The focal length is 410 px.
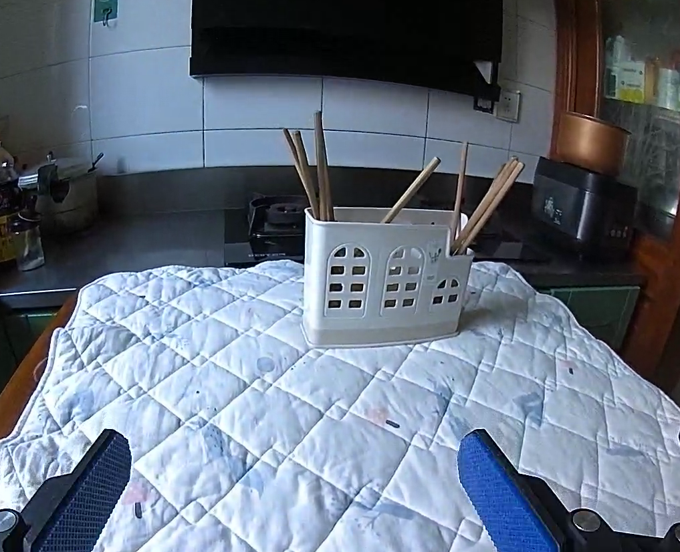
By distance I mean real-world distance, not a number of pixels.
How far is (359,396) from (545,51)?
1.433m

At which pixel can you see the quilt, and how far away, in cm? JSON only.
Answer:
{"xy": [289, 453], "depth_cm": 30.3}

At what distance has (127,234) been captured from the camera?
2.868ft

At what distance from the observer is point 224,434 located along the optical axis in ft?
1.033

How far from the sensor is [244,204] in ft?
3.714

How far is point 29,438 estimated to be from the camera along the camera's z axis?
0.261 m

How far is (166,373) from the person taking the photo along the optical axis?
38.2cm

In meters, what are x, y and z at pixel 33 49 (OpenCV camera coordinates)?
(-0.837, -0.689, 0.803)

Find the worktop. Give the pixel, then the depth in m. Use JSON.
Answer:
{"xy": [129, 239], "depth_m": 0.843}

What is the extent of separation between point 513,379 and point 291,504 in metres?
0.280

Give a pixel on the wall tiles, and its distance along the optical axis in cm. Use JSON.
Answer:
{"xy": [35, 52], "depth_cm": 81.0}

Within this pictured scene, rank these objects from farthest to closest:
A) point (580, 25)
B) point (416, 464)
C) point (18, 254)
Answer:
point (580, 25)
point (18, 254)
point (416, 464)

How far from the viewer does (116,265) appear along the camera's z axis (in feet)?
2.292

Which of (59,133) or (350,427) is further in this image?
(59,133)

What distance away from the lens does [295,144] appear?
0.354 m

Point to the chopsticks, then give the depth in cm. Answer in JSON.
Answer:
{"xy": [323, 169], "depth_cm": 37.7}

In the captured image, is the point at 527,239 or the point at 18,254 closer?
the point at 18,254

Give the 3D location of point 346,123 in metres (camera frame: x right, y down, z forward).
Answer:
(0.025, -0.444, 1.143)

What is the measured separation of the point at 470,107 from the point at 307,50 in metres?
0.550

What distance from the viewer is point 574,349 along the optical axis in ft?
1.586

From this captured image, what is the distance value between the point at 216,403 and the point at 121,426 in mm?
90

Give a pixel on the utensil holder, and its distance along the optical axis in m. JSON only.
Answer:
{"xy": [386, 279], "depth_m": 0.436}
